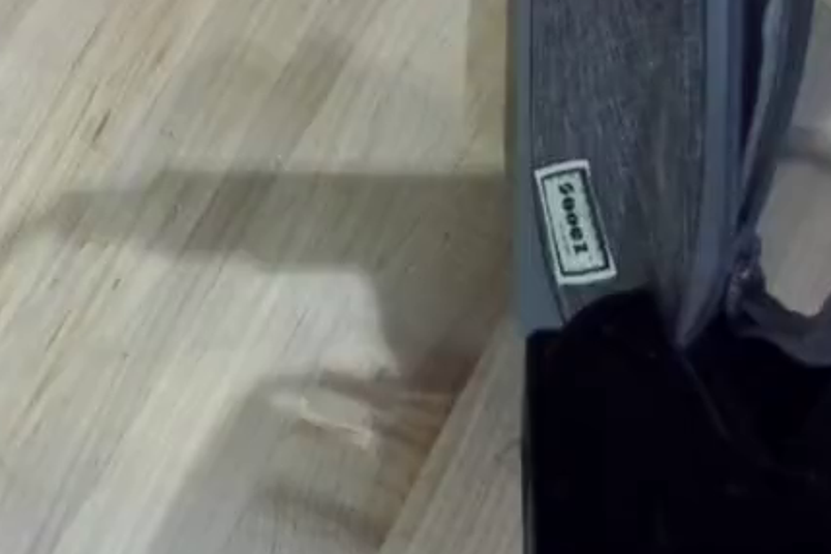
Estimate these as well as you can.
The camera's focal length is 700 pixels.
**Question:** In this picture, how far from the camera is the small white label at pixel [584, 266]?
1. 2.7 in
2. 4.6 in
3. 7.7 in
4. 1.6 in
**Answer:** 3.

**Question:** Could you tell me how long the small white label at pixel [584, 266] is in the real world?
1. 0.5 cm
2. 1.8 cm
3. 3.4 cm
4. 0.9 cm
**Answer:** 3.

